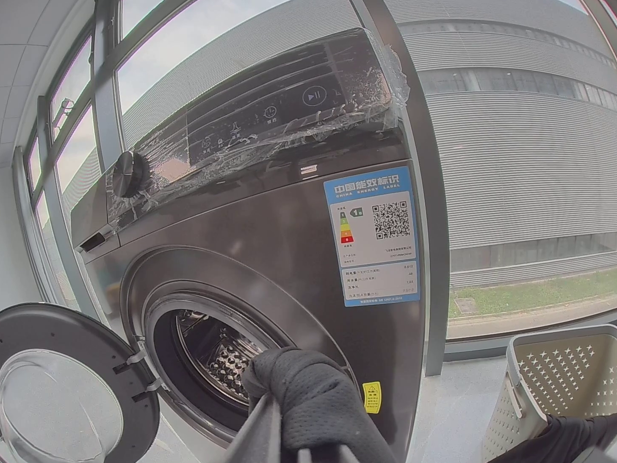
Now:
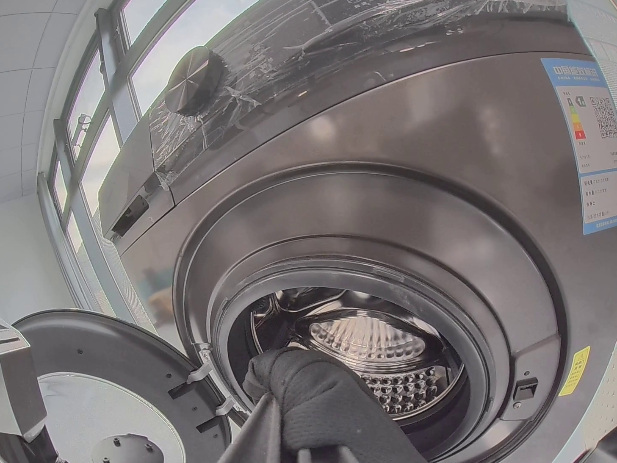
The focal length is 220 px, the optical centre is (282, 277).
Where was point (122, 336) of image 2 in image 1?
[83, 326]
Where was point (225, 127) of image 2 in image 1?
[144, 212]
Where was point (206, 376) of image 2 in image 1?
[141, 360]
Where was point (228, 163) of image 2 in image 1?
[147, 232]
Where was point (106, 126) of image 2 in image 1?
[86, 114]
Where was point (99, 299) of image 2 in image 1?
[59, 278]
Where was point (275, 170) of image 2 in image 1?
[169, 243]
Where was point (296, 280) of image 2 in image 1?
[183, 305]
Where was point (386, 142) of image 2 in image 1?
[216, 241]
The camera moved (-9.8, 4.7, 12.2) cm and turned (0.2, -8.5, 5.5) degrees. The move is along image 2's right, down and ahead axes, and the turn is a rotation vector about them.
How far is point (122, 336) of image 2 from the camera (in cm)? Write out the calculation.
Match in image 1: (83, 326)
Lens distortion: too large to triangulate
Depth by eye ≈ 25.0 cm
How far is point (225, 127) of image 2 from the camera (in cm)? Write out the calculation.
Match in image 1: (144, 212)
Lens distortion: too large to triangulate
Depth by eye ≈ 14.2 cm
